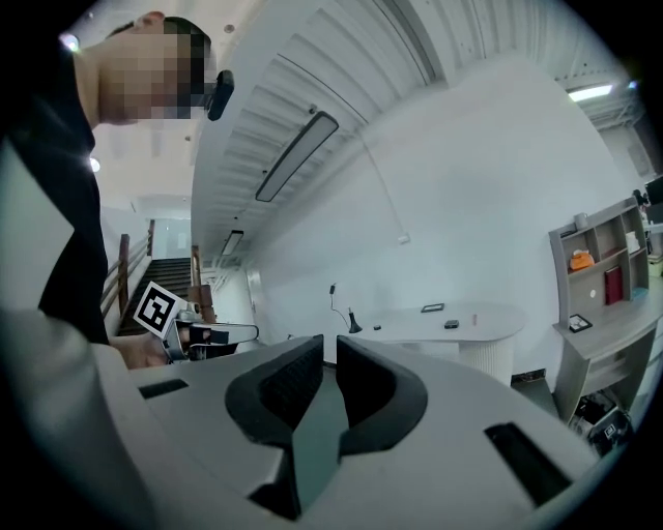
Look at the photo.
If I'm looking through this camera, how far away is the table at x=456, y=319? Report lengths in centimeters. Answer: Estimated at 70.7 centimeters.
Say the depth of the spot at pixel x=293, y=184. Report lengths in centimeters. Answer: 210.2 centimeters or so.
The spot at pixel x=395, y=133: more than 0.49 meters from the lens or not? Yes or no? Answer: yes
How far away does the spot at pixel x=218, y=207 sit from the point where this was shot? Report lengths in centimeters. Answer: Maybe 201.5 centimeters.
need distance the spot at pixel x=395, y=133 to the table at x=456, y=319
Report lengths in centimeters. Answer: I'd say 157.7 centimeters.
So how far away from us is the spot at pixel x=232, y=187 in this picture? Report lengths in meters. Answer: 1.761 meters or so.
